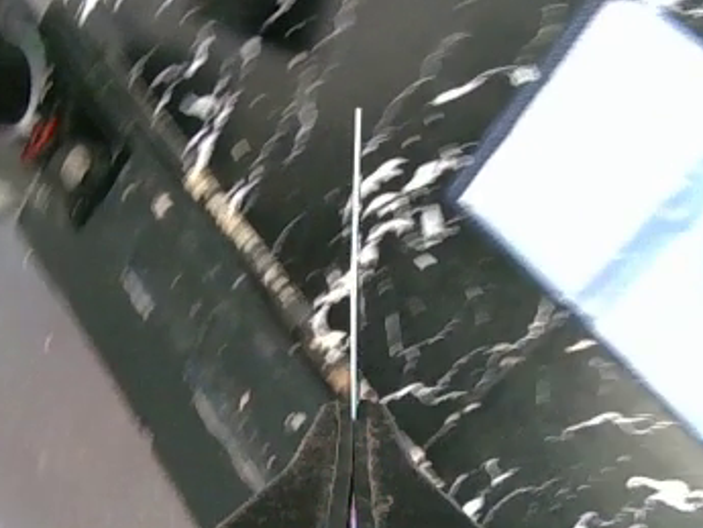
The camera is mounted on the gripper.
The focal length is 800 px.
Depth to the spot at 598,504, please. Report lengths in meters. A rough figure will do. 0.30 m or so.
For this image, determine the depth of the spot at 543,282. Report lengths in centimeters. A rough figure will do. Approximately 31 cm.
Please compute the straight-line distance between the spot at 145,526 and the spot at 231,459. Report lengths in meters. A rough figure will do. Roughly 0.08 m in a straight line.
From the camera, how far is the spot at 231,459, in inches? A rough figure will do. About 16 in.
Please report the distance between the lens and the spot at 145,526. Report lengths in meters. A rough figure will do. About 0.46 m.
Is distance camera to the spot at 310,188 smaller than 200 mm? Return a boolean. false
